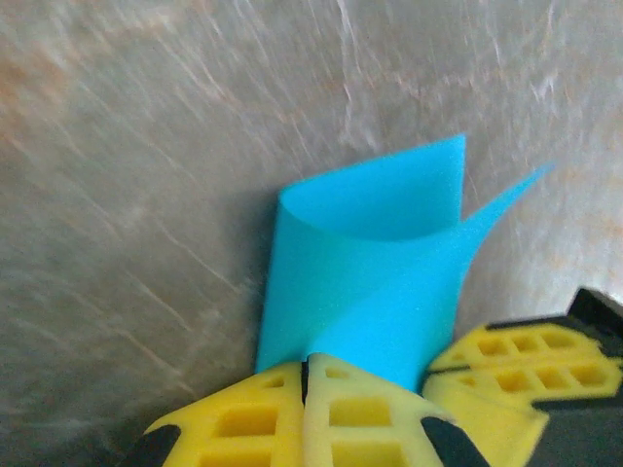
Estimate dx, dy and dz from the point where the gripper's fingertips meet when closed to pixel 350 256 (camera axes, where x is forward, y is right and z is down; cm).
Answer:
(0.3, 1.0, -2.9)

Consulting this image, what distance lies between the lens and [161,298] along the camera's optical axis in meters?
0.065

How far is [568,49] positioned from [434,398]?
0.598 ft

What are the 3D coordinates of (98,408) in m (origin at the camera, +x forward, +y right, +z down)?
(0.061, -0.034, 0.028)

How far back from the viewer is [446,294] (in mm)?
144

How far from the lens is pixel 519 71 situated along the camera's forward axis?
0.152 m

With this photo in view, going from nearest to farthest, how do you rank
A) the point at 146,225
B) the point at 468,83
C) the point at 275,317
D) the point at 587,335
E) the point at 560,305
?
1. the point at 146,225
2. the point at 275,317
3. the point at 468,83
4. the point at 587,335
5. the point at 560,305

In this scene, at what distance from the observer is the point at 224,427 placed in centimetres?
6.1

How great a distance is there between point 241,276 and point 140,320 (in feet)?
0.067

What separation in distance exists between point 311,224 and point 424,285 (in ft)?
0.206

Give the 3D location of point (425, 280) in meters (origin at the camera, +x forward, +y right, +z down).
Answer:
(0.129, 0.040, 0.016)

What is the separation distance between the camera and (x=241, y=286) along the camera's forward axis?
0.077m

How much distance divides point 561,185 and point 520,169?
84 millimetres

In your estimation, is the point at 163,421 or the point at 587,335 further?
the point at 587,335

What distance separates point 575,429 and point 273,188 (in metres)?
0.120

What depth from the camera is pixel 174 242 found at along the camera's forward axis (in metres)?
0.064

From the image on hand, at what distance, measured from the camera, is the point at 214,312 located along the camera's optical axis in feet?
0.240

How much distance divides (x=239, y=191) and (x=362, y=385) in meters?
0.044

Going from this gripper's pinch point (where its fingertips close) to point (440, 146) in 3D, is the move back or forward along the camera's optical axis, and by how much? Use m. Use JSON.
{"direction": "forward", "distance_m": 0.025}

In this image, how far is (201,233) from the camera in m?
0.068

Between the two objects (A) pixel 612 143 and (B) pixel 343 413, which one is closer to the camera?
(B) pixel 343 413

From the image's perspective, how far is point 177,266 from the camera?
66mm

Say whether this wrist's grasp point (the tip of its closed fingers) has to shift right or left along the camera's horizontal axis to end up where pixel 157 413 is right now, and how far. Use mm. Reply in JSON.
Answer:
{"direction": "left", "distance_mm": 28}

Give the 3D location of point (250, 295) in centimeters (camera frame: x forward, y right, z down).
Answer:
(7.9, -1.2, 1.2)

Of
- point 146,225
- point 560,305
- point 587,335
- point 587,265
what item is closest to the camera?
point 146,225

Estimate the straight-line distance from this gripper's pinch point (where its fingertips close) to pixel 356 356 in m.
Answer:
0.021

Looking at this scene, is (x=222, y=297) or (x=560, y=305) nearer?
(x=222, y=297)
